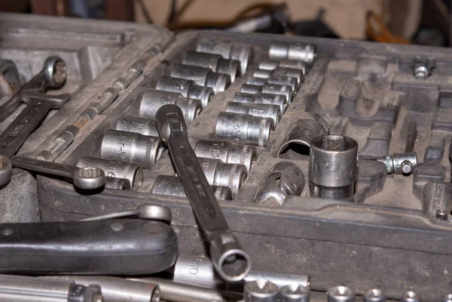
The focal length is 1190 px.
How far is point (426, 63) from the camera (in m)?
0.855
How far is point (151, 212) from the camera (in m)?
0.655
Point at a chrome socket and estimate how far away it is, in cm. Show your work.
Pixel: (116, 169)
Opposite edges: (79, 159), (142, 177)
Size in the image = √((142 - 79)² + (177 - 159)²) = 66 px
True size ≈ 3.9 cm
Depth = focal length · true size / size in the image = 1190 · 3.9 / 66 = 70.3 cm
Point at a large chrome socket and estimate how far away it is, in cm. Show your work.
Pixel: (179, 190)
Opposite edges: (154, 184), (231, 194)
Size in the image = √((231 - 154)² + (194 - 184)²) = 78 px
True size ≈ 4.5 cm
Depth = focal length · true size / size in the image = 1190 · 4.5 / 78 = 68.7 cm
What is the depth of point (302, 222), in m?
0.657
